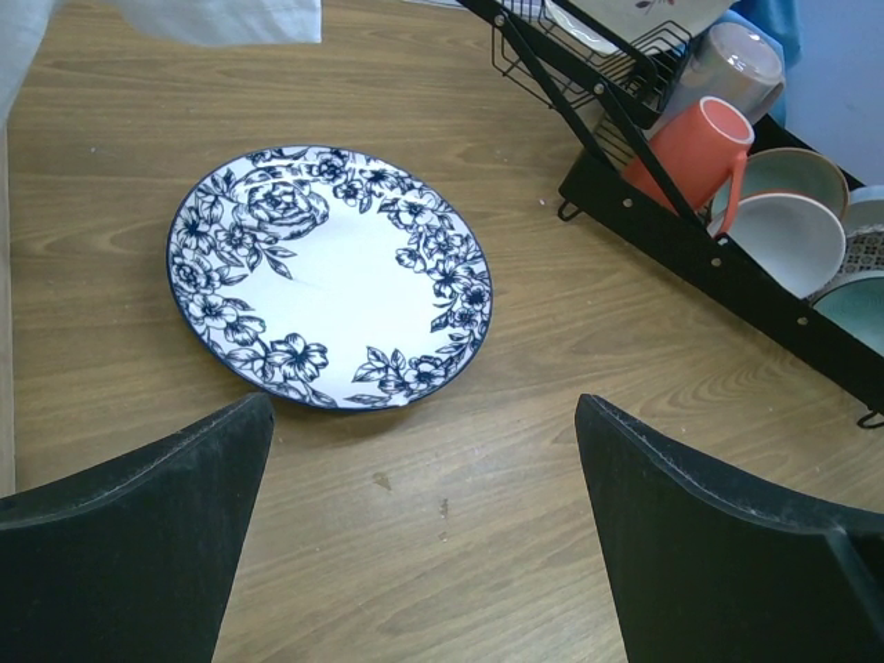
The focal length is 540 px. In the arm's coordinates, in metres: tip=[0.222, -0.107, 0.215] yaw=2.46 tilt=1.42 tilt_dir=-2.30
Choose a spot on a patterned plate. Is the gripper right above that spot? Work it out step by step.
Patterned plate: pixel (326, 275)
Going straight down, the gripper lands at: (319, 540)
Error right in the image ~ -0.018 m
Error up in the image ~ 0.167 m
Image right, in the arm's axes = (cos(yaw), sin(yaw)) = (cos(2.46), sin(2.46)) = (-0.777, 0.630)
Image up, in the arm's axes = (-sin(yaw), cos(yaw)) = (-0.630, -0.777)
Move = error right * image right + error up * image up = -0.018 * (-0.777, 0.630) + 0.167 * (-0.630, -0.777) = (-0.091, -0.141) m
Target = tip + move = (0.222, -0.107) + (-0.091, -0.141) = (0.131, -0.248) m
Length of the move = sqrt((-0.091)**2 + (-0.141)**2) = 0.168 m
Lined up (within 0.02 m)? 0.168 >= 0.02, so no
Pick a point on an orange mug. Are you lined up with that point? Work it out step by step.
Orange mug: pixel (700, 148)
Going straight down, the gripper lands at: (319, 540)
Error right in the image ~ 0.266 m
Error up in the image ~ 0.311 m
Image right, in the arm's axes = (cos(yaw), sin(yaw)) = (cos(2.46), sin(2.46)) = (-0.777, 0.630)
Image up, in the arm's axes = (-sin(yaw), cos(yaw)) = (-0.630, -0.777)
Move = error right * image right + error up * image up = 0.266 * (-0.777, 0.630) + 0.311 * (-0.630, -0.777) = (-0.403, -0.074) m
Target = tip + move = (0.222, -0.107) + (-0.403, -0.074) = (-0.181, -0.181) m
Length of the move = sqrt((-0.403)**2 + (-0.074)**2) = 0.410 m
Lined up (within 0.02 m)? 0.410 >= 0.02, so no
